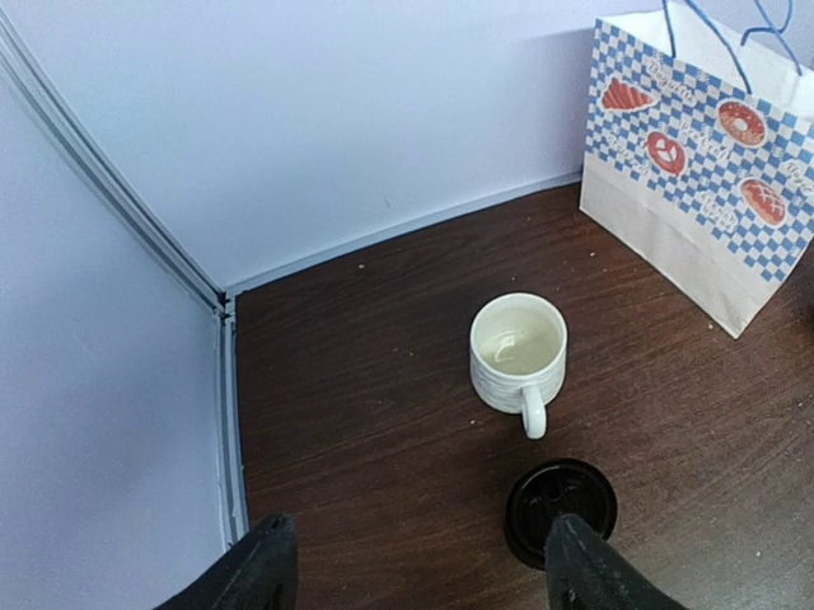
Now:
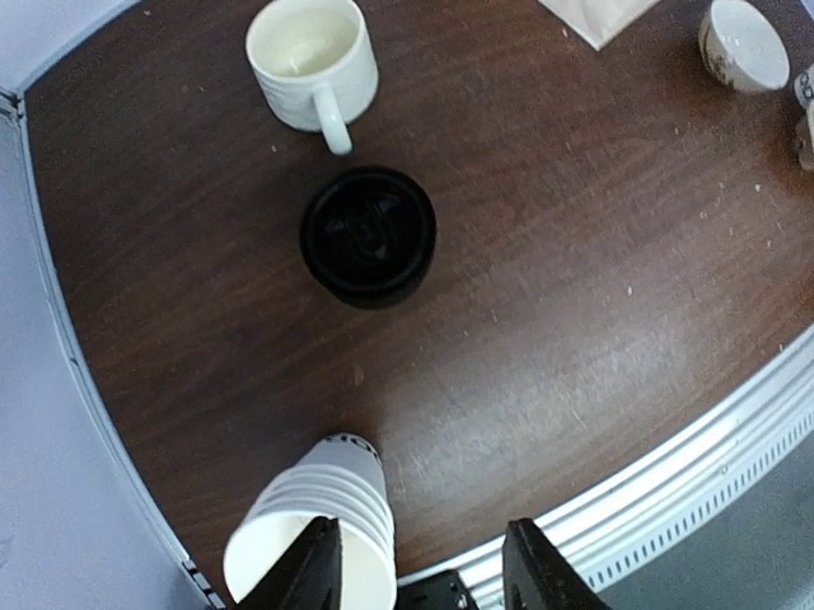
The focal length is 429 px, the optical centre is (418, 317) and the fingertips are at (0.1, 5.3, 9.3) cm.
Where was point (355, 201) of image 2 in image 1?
[550, 482]
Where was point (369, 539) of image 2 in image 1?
out of view
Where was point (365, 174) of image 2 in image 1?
[563, 465]
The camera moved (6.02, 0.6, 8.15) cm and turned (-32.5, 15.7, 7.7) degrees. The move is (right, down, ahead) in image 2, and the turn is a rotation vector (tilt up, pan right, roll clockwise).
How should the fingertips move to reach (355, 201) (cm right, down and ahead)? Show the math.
Match in image 1: (550, 482)
Lens distortion: too large to triangulate
Estimated depth ~ 28.3 cm
Right of the camera ~ -4.3 cm
Down from the camera ~ -7.9 cm
From the fingertips = (right, down, depth) - fingertips = (-4.3, -7.9, 28.3) - (0.1, 5.3, 9.3) = (-4.4, -13.2, 19.0) cm
Between the fingers? no
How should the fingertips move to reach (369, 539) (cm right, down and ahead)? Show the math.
Match in image 1: out of view, so can't triangulate
Estimated depth ~ 18.5 cm
Right of the camera ~ -2.3 cm
Down from the camera ~ 10.6 cm
From the fingertips = (right, down, depth) - fingertips = (-2.3, 10.6, 18.5) - (0.1, 5.3, 9.3) = (-2.4, 5.3, 9.2) cm
Between the fingers? no
